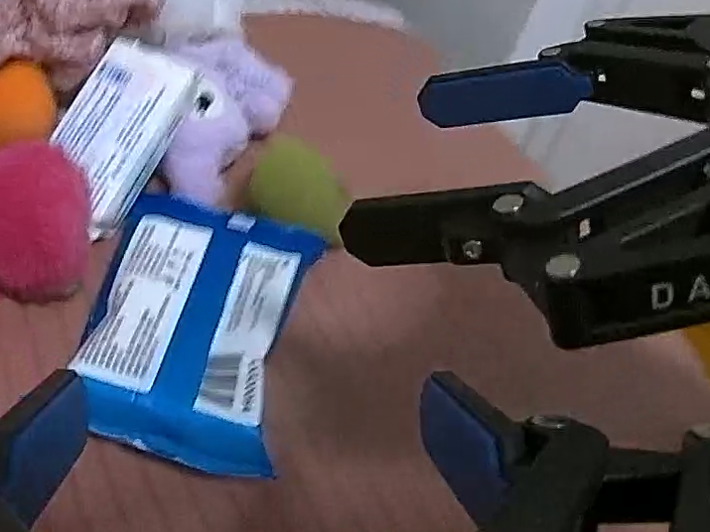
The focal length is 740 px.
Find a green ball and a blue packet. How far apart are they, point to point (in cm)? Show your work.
Green ball: pixel (293, 185), depth ≈ 31.1 cm
Blue packet: pixel (198, 333), depth ≈ 25.0 cm
Gap across the image ≈ 6.4 cm
Depth gap = 31.1 - 25.0 = 6.1 cm
Total distance = √(gap across the image² + depth gap²) = √(6.4² + 6.1²) = 8.8 cm
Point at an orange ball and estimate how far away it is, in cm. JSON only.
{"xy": [11, 104], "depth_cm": 30.3}
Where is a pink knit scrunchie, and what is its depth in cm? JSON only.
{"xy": [54, 20], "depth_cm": 32.0}
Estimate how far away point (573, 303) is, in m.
0.126
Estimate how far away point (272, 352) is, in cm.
28.1
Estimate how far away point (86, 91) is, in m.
0.308
